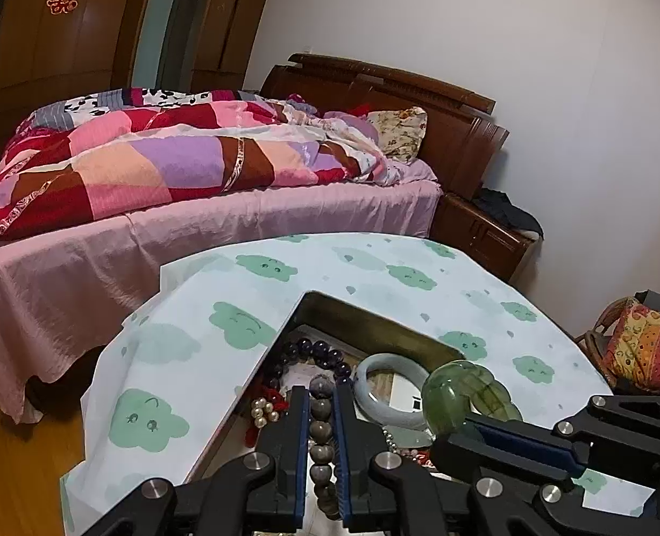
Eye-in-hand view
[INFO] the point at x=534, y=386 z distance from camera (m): 0.311
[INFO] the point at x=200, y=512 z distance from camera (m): 0.053
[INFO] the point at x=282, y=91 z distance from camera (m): 2.460
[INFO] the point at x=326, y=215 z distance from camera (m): 1.103
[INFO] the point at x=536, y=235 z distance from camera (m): 1.505
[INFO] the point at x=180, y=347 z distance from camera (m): 0.227
